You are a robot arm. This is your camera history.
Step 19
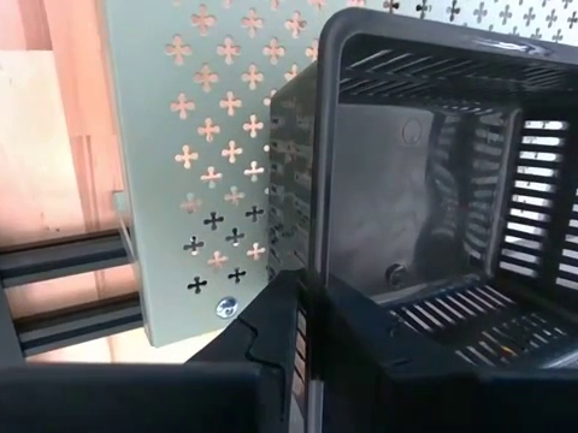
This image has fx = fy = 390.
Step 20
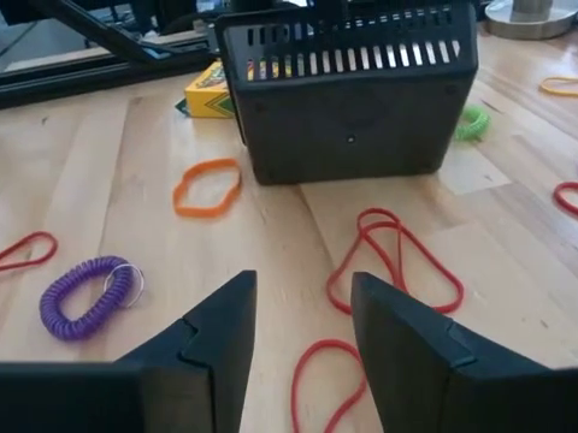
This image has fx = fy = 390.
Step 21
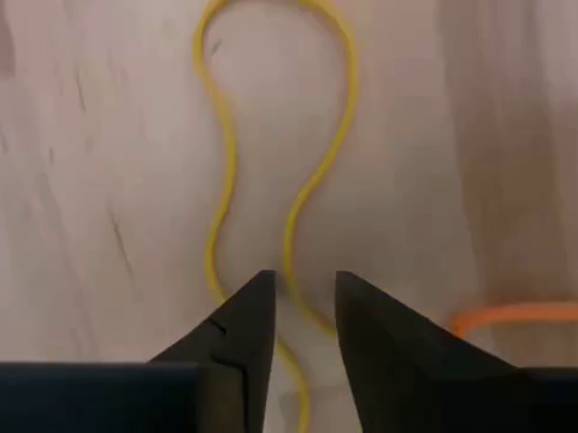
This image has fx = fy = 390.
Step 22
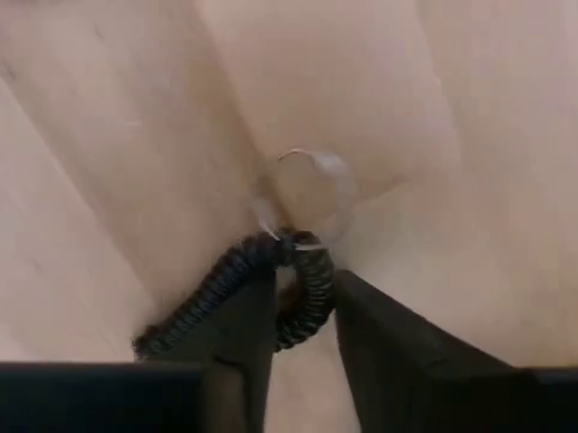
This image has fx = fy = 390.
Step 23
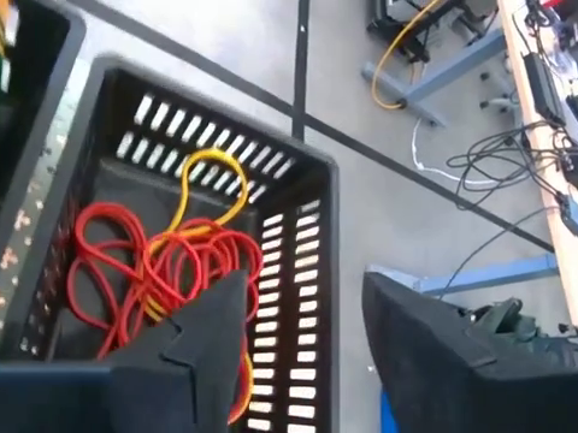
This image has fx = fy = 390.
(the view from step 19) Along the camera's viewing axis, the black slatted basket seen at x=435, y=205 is 193 mm out.
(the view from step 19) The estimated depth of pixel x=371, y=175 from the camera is 171 mm.
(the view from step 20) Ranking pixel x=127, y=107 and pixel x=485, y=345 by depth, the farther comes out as pixel x=127, y=107.
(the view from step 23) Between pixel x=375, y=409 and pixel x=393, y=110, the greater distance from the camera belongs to pixel x=393, y=110.
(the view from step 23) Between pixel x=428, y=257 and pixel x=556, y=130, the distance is 858 mm.
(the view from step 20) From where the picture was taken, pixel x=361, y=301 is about 100 mm away.
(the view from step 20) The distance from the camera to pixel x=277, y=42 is 223 mm.
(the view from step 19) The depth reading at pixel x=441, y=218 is 197 mm.
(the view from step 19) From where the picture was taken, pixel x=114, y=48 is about 103 mm away.
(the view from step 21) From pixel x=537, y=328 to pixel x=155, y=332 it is 112 mm.
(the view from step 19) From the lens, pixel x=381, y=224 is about 180 mm away.
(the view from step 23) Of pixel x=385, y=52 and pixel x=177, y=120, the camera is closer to pixel x=177, y=120.
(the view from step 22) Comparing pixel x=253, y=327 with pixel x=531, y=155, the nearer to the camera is pixel x=253, y=327.
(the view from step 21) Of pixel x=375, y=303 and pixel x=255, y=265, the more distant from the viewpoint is pixel x=255, y=265.
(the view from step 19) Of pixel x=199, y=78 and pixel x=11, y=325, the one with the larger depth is pixel x=11, y=325.
